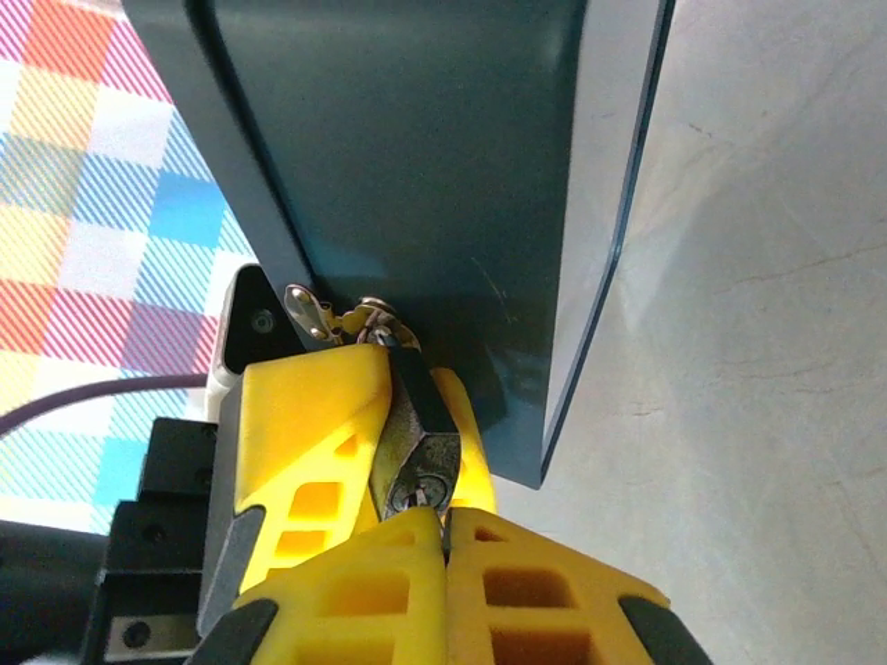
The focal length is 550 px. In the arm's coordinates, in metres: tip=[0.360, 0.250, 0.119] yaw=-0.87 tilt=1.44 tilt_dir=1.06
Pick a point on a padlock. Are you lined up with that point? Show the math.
Padlock: at (412, 453)
Spot straight below the gripper: right of the picture
Gap right in the picture ≈ 0.005 m, ignoring height (the point only appears left of the landing spot because of the viewpoint)
Gap up in the picture ≈ 0.013 m
Picture right, in the arm's axes = (cos(yaw), sin(yaw)) = (cos(-0.87), sin(-0.87)) = (0.645, -0.764)
Picture up, in the arm's axes = (-sin(yaw), cos(yaw)) = (0.764, 0.645)
Move = gap right × picture right + gap up × picture up = 0.005 × (0.645, -0.764) + 0.013 × (0.764, 0.645) = (0.013, 0.005) m
Target = tip + move = (0.360, 0.250) + (0.013, 0.005) = (0.373, 0.255) m
Length of the move = √(0.013² + 0.005²) = 0.014 m
Lined up (within 0.02 m)? 0.014 < 0.02, so yes
